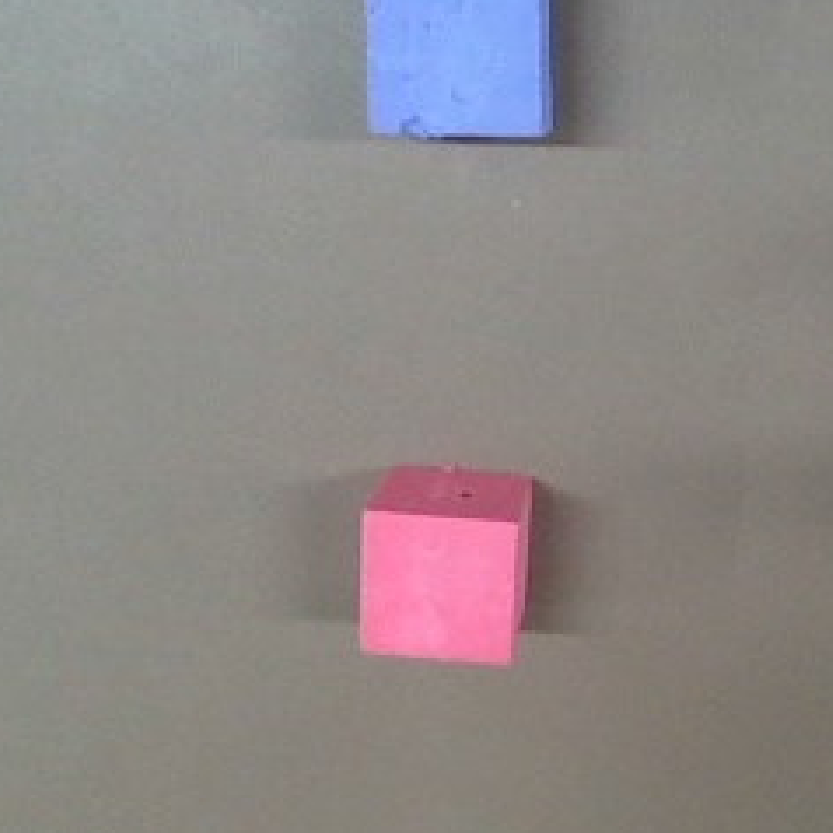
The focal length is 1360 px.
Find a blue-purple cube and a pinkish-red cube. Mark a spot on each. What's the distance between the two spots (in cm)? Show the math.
Blue-purple cube: pixel (456, 29), depth ≈ 47.3 cm
Pinkish-red cube: pixel (446, 530), depth ≈ 51.8 cm
Offset in the image plane ≈ 17.8 cm
Depth offset = 51.8 - 47.3 = 4.5 cm
Distance = √(offset in the image plane² + depth offset²) = √(17.8² + 4.5²) = 18.4 cm
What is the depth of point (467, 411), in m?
0.567
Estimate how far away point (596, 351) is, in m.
0.559
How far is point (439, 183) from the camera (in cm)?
54.4
